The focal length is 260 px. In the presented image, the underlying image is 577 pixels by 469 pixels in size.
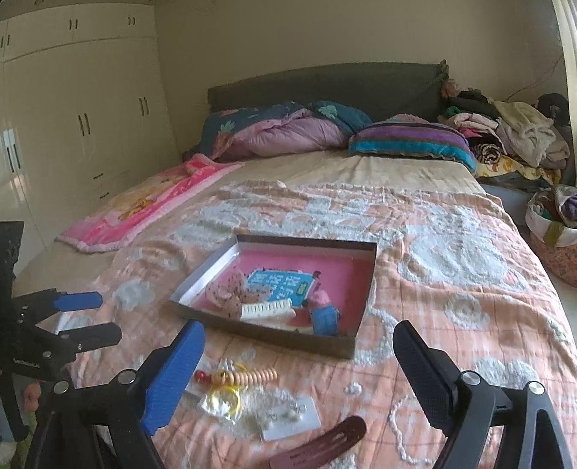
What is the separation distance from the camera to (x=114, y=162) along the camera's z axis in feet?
6.997

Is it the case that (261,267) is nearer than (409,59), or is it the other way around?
(261,267)

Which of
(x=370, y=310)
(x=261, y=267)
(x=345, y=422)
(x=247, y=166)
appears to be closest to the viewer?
(x=345, y=422)

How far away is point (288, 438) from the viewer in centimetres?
21.6

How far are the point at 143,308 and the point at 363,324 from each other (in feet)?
1.295

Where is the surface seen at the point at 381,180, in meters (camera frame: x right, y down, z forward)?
(0.328, -0.198, 0.881)

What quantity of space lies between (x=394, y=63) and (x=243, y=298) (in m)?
2.210

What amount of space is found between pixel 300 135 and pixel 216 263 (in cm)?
109.9

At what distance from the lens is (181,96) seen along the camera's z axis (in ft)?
8.309

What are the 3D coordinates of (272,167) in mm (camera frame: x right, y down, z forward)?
(-80, -336, 1272)

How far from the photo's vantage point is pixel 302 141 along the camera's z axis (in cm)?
139.9

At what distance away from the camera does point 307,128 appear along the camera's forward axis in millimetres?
1383

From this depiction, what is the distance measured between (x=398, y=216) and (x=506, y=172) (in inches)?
47.28

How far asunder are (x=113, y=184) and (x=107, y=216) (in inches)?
62.10

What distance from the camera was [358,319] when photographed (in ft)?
1.133

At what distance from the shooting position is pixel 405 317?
1.079 ft

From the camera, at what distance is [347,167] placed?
3.538 ft

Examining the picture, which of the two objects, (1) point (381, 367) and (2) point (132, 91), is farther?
(2) point (132, 91)

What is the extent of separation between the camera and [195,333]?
107 mm

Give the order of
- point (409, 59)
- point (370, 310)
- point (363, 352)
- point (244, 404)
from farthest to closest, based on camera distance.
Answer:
point (409, 59), point (370, 310), point (363, 352), point (244, 404)

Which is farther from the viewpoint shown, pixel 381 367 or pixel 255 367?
pixel 255 367

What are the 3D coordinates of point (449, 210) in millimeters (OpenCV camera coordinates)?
(431, -71, 604)

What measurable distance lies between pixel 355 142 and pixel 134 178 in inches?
90.61
